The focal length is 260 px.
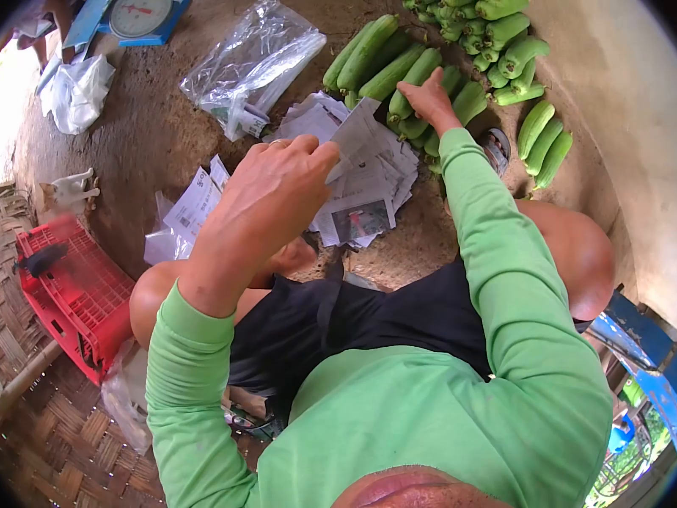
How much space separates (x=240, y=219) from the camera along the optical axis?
0.18 metres

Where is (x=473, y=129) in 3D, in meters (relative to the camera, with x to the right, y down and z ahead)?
(0.337, -0.313, 0.535)

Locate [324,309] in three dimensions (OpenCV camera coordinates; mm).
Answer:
(-21, 85, 393)

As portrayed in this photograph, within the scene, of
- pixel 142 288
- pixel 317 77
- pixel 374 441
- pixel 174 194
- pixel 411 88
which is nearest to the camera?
pixel 374 441

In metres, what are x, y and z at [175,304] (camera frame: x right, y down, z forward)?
(-0.140, 0.043, 0.190)

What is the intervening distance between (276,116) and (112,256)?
87.7 centimetres

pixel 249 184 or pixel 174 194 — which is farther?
pixel 174 194

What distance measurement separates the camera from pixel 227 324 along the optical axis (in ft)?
0.72

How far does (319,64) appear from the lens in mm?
522

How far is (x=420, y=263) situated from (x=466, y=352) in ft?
1.39

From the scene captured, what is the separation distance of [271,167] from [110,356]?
36.55 inches

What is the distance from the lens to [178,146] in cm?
60.2

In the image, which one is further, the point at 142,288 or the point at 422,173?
the point at 422,173

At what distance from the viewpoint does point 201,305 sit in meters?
0.19

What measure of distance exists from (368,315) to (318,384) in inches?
5.73

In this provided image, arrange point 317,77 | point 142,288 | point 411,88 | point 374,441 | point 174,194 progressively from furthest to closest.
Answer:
point 174,194
point 317,77
point 411,88
point 142,288
point 374,441

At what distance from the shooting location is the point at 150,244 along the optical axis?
0.69 meters

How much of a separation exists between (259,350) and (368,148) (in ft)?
1.61

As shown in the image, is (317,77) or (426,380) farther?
(317,77)

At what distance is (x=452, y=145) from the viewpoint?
34.8cm

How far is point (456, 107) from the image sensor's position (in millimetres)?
487

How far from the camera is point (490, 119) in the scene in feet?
1.78

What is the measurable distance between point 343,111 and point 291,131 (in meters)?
0.14
